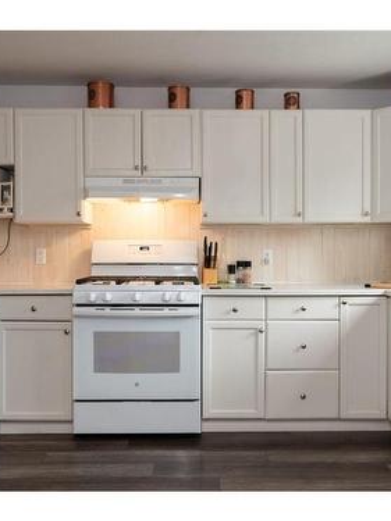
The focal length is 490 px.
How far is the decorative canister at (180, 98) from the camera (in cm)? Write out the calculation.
Edge pixels: (178, 84), (178, 109)
Real span ≈ 16.8 cm
Span in the image = 109 - 84 = 25 px
Depth = focal length * real span / span in the image = 490 * 16.8 / 25 = 329.3 cm
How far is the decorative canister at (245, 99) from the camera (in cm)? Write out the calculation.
Edge pixels: (244, 88), (244, 110)
Real span ≈ 15.0 cm
Span in the image = 110 - 88 = 22 px
Depth = focal length * real span / span in the image = 490 * 15.0 / 22 = 334.1 cm
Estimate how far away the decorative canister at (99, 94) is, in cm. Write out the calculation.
Edge pixels: (100, 80), (100, 108)
Real span ≈ 19.5 cm
Span in the image = 108 - 80 = 28 px
Depth = focal length * real span / span in the image = 490 * 19.5 / 28 = 341.2 cm
